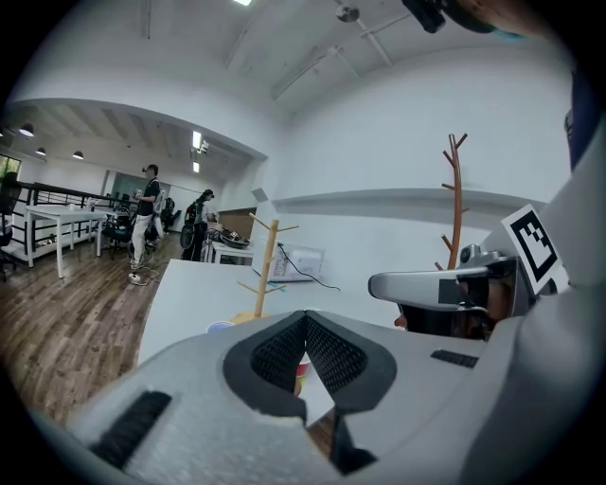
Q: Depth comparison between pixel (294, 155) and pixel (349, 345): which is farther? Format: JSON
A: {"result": "pixel (294, 155)"}
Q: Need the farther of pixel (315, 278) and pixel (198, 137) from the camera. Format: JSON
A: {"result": "pixel (198, 137)"}
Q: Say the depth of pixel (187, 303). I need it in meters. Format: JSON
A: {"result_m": 0.388}
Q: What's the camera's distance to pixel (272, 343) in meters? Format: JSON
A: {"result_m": 0.072}
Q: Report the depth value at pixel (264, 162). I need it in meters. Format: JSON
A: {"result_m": 2.021}
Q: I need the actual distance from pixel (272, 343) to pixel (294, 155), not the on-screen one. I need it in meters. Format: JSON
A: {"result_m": 2.051}
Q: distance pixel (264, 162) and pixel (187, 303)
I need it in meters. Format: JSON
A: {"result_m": 2.178}
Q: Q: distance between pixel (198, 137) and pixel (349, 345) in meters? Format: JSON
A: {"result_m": 4.235}
